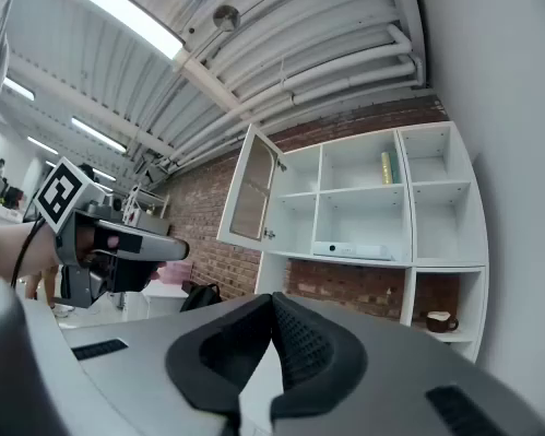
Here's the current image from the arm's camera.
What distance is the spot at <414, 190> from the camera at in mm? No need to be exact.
584 mm

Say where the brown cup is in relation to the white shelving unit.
On a lower right shelf

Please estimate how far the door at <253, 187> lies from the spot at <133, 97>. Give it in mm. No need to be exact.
2848 mm

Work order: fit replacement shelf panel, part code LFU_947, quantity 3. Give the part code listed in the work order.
The part code listed is LFU_947.

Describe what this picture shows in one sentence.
A wide-angle view past a black gripper shows a white shelving unit with an open cabinet door against a brick wall, with a hand holding a device bearing a black-and-white marker on the left and pipes along the ceiling.

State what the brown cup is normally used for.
Drinking beverages

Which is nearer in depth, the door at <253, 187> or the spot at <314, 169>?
The door at <253, 187>

